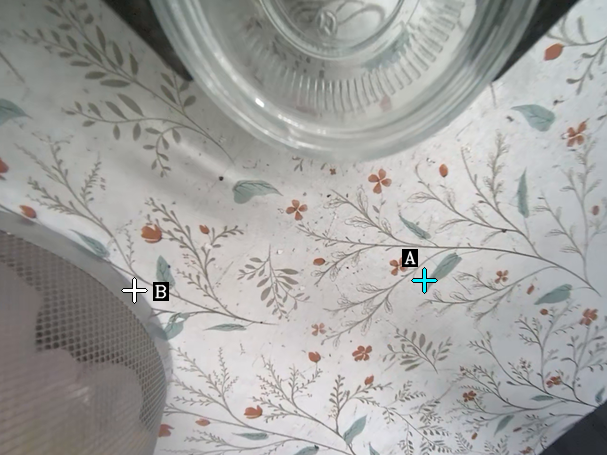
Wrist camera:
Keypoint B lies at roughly 22 cm from the camera.
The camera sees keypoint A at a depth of 23 cm.
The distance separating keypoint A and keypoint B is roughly 20 cm.
